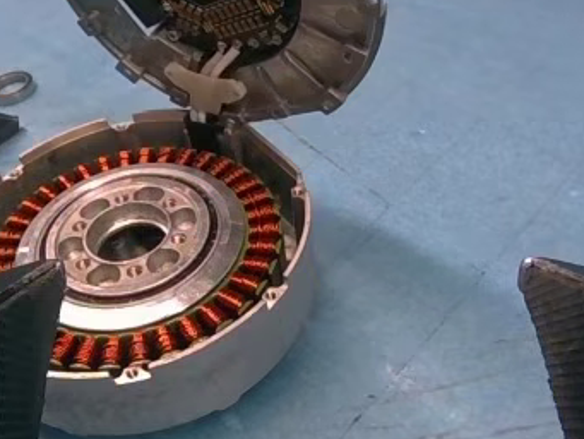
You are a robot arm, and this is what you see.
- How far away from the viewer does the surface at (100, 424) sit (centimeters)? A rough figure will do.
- About 15 cm
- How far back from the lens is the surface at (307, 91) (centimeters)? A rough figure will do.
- About 18 cm
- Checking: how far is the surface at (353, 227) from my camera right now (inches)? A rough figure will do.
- About 8 in
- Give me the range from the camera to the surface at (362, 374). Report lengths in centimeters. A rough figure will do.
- About 17 cm
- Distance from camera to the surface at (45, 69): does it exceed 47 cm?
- No
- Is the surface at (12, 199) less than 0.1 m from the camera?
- No
